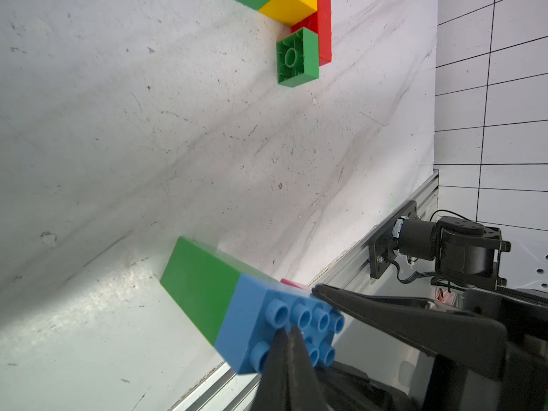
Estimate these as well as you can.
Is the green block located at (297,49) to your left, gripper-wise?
no

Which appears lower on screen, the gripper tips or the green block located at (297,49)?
the gripper tips

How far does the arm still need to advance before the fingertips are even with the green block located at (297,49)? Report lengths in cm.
16.4 cm

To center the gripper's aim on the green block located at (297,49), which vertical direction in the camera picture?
up

